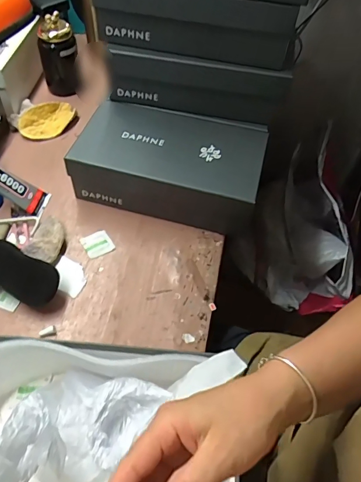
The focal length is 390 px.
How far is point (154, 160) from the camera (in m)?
0.62
